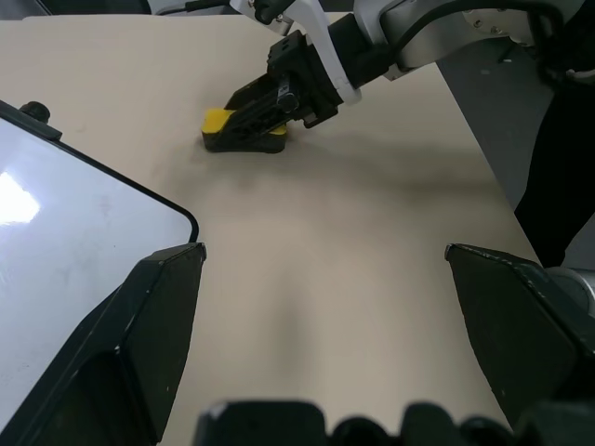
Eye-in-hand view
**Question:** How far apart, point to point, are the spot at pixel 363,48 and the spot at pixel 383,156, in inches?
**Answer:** As the crow flies, the spot at pixel 363,48 to the spot at pixel 383,156 is 3.8 in.

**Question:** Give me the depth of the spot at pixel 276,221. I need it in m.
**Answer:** The estimated depth of the spot at pixel 276,221 from the camera is 0.264 m.

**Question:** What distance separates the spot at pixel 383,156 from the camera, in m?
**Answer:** Looking through the camera, the spot at pixel 383,156 is about 0.314 m away.

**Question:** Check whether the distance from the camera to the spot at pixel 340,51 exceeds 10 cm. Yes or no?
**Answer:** yes

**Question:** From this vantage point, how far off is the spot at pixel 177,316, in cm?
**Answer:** The spot at pixel 177,316 appears at a camera distance of 8.0 cm.

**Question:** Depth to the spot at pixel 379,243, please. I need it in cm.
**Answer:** The range from the camera to the spot at pixel 379,243 is 25.3 cm.

